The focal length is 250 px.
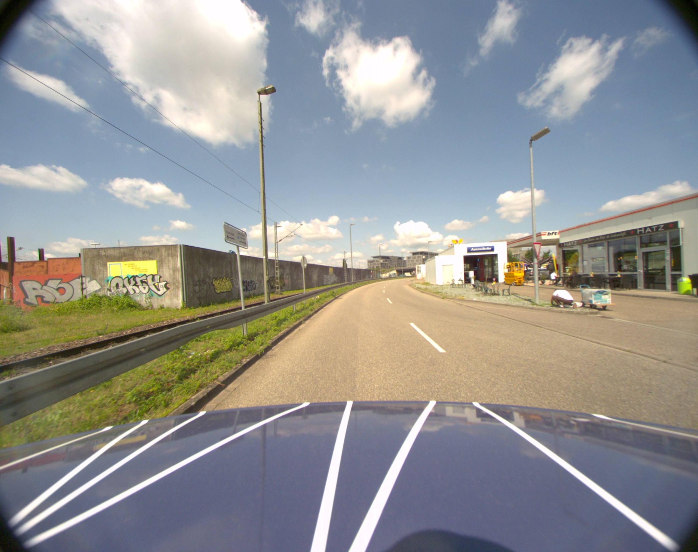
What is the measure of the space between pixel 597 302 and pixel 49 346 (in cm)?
1835

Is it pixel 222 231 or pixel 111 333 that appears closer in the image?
pixel 222 231

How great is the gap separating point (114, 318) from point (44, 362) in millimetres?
8928

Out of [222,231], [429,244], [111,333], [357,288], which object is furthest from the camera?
[429,244]

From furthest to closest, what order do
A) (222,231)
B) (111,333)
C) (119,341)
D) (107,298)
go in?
1. (107,298)
2. (111,333)
3. (119,341)
4. (222,231)

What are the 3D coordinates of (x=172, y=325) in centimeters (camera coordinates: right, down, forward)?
(-751, 196, 1034)

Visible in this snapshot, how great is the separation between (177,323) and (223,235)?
311 inches

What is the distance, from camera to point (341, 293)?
20852 mm

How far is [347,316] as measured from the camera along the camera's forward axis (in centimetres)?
1022

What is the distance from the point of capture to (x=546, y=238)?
1048 inches

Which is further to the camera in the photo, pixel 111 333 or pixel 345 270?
pixel 345 270

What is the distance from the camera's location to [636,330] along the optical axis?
21.9 ft

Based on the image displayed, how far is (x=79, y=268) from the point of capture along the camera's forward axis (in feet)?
49.7

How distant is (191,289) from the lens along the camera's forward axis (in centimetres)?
1567

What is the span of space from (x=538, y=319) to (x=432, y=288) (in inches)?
596

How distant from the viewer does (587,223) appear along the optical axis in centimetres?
1675

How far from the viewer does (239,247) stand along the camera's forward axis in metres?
5.92

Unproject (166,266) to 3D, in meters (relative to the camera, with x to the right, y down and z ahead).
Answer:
(-11.27, -0.75, 14.99)

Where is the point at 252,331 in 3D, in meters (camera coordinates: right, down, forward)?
(-2.76, 1.48, 6.93)

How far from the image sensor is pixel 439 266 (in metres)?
28.0

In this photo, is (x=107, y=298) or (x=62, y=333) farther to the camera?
(x=107, y=298)

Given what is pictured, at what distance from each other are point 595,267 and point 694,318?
74.7ft

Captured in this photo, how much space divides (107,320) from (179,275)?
396cm
